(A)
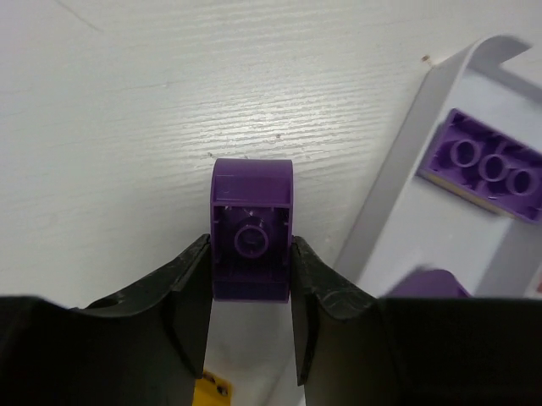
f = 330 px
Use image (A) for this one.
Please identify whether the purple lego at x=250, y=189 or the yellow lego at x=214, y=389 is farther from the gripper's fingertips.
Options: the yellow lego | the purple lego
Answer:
the yellow lego
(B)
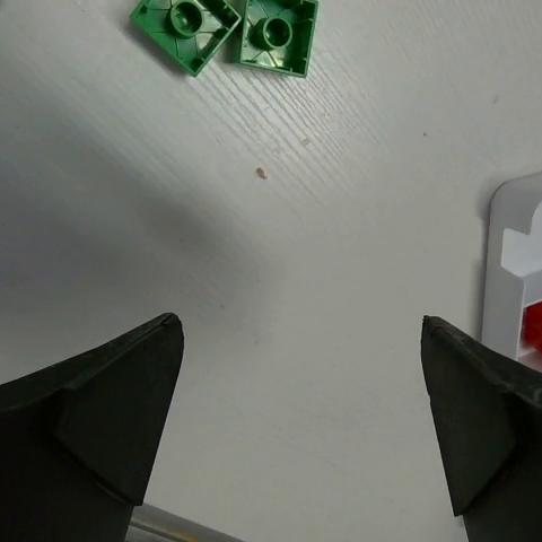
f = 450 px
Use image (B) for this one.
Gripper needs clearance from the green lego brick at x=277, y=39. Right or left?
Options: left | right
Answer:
right
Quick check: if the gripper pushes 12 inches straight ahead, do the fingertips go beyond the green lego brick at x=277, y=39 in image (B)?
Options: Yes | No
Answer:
Yes
